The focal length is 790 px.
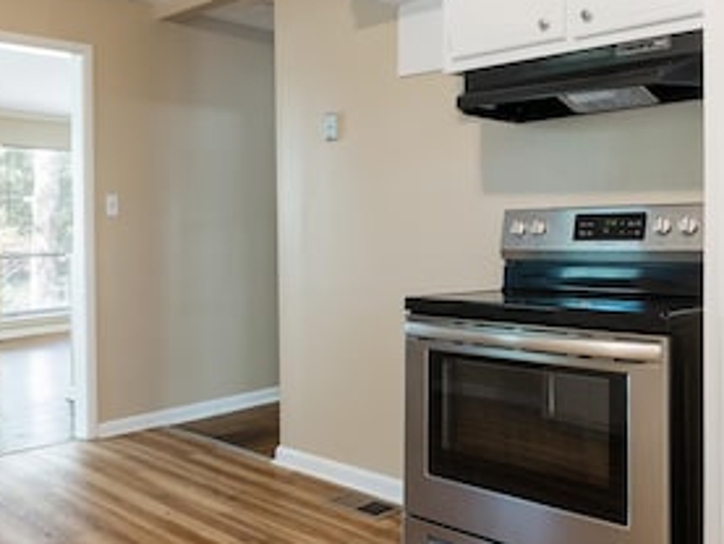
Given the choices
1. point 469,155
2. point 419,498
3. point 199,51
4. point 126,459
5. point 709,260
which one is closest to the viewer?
point 709,260

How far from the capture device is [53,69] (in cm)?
594

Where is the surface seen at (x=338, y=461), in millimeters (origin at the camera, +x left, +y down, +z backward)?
(127, 867, -3679)

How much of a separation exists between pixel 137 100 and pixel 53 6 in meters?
0.69

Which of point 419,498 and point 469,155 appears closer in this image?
point 419,498

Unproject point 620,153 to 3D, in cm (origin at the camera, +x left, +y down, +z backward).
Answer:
(-83, -39, -271)

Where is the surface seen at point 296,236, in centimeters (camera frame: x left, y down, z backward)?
(33, -17, -385)

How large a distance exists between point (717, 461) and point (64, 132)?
26.9 feet

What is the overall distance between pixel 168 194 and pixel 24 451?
165cm

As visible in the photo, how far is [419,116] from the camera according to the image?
3.30m

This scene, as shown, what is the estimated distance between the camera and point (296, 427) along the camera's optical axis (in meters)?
3.86

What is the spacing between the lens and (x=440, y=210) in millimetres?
3238

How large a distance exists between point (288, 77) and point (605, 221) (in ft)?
5.95

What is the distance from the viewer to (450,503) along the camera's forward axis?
2.40 meters

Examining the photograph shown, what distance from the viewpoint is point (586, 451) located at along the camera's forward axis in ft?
7.02

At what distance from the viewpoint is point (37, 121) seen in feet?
27.4

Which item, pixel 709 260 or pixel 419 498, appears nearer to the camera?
pixel 709 260

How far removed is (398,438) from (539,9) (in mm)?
1828

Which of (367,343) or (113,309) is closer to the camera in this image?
(367,343)

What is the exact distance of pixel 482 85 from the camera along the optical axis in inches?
107

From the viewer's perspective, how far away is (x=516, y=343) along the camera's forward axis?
223cm

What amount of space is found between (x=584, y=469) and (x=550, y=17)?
1347mm

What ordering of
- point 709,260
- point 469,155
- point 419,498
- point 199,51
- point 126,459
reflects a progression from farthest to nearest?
point 199,51 → point 126,459 → point 469,155 → point 419,498 → point 709,260
